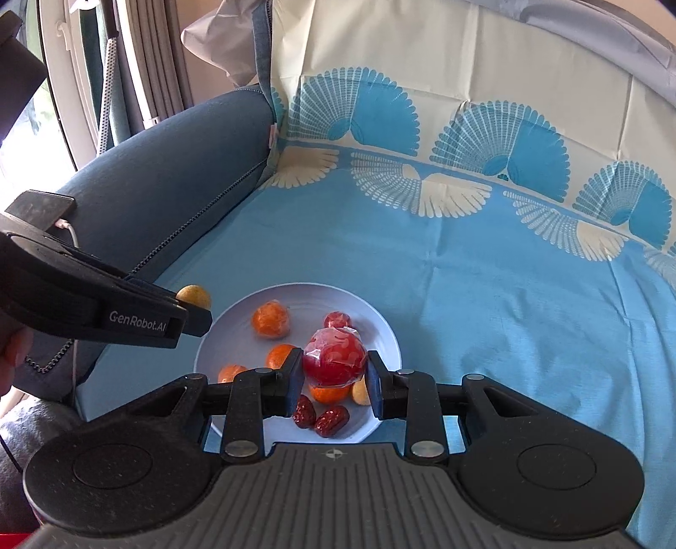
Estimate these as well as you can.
point x=441, y=107 z-depth ... 475mm
foreground pick, the wrapped red fruit @ x=335, y=358 vs point x=482, y=129 ... the wrapped red fruit @ x=335, y=358
point x=331, y=47 camera depth ... 469mm
lens-to-point x=268, y=186 distance ... 564mm
camera depth of point x=579, y=404 ... 244mm
